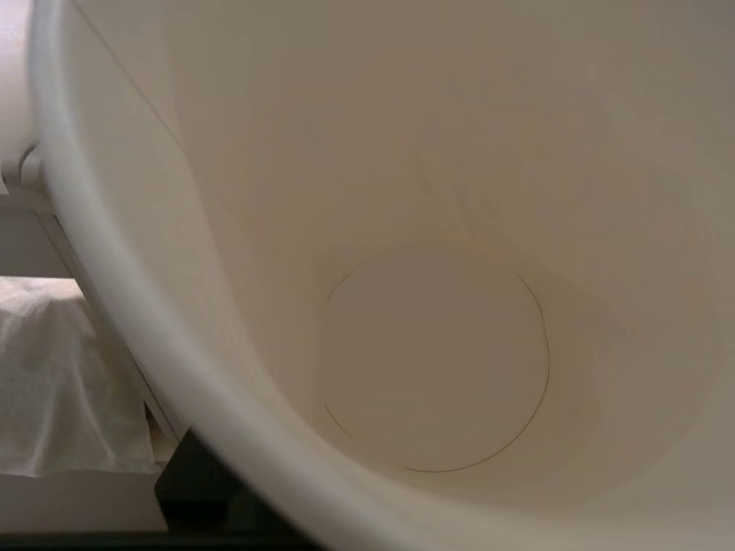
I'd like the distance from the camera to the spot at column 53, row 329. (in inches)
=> The spot at column 53, row 329 is at a depth of 28.2 in.
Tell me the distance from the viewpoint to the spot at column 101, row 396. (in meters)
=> The camera is separated from the spot at column 101, row 396 by 0.743 m.
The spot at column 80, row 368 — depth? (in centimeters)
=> From the lens, the spot at column 80, row 368 is about 72.7 cm away.
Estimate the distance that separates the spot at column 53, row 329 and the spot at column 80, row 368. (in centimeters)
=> The estimated distance from the spot at column 80, row 368 to the spot at column 53, row 329 is 6.5 cm.
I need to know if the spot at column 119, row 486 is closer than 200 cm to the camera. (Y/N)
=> Y.
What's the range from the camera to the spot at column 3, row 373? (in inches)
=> The camera is separated from the spot at column 3, row 373 by 29.5 in.
